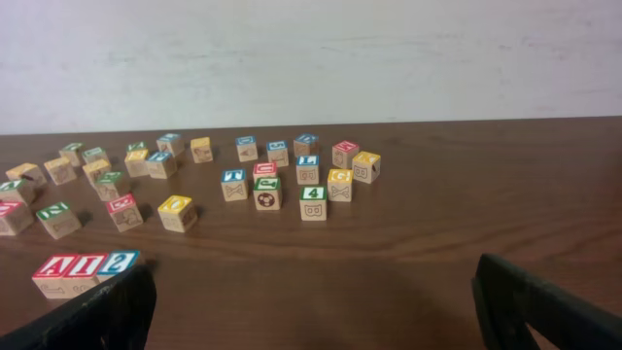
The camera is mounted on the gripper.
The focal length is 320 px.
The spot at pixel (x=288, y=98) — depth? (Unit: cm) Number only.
60.0
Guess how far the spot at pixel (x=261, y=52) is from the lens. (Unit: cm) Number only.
56.0
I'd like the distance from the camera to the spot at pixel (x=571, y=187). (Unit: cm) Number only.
40.1
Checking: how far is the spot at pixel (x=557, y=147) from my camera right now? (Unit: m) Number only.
0.492
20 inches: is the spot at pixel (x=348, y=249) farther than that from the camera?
No
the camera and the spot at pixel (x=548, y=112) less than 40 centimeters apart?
No
